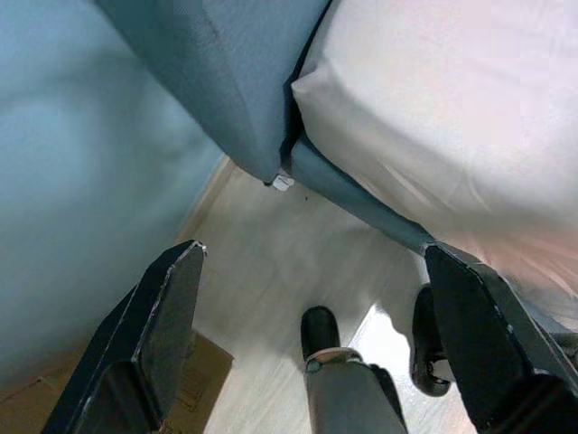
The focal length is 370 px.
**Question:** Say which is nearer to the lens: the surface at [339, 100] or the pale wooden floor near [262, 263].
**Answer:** The closer one is the surface at [339, 100].

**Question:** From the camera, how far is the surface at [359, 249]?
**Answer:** Around 70.1cm.

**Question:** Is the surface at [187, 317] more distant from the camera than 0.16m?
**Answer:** no

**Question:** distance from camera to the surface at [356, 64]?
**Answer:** About 30.4cm from the camera.

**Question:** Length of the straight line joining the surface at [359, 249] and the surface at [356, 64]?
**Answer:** I get 44.6cm.

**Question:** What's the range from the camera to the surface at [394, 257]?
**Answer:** Approximately 69.6cm.

